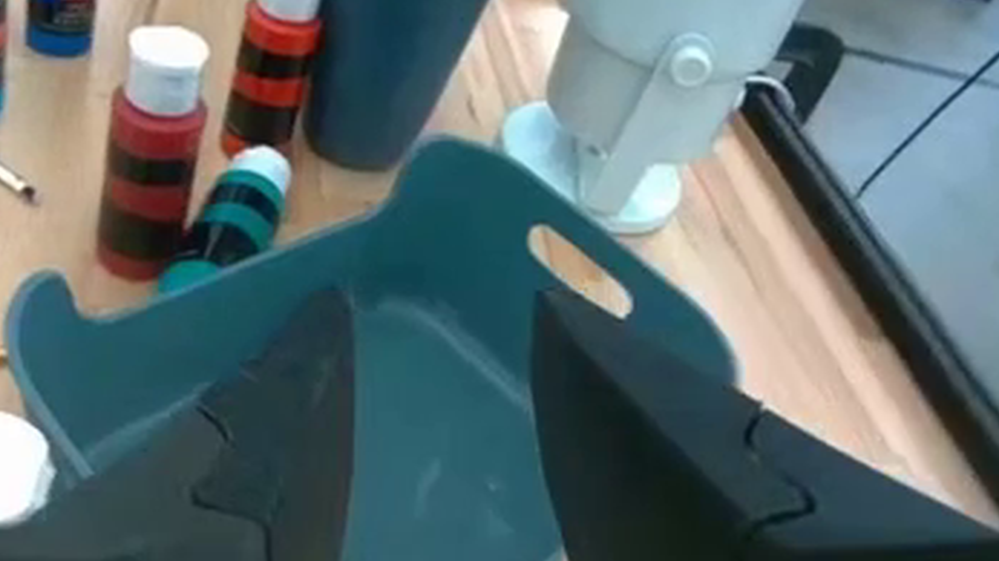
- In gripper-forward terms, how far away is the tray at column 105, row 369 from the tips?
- 6.1 inches
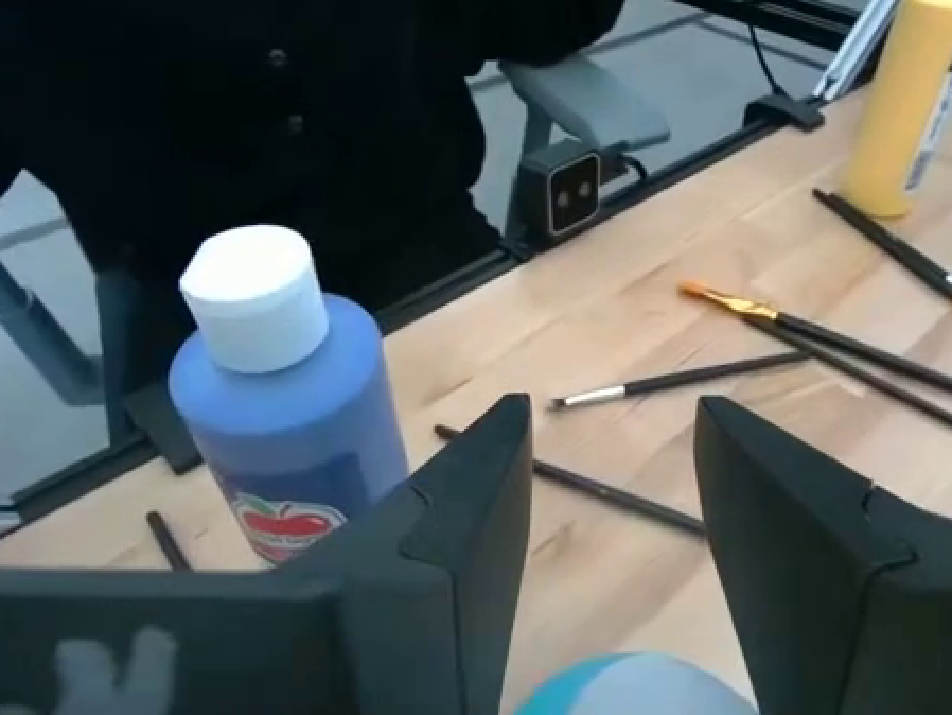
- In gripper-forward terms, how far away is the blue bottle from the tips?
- 1.5 inches
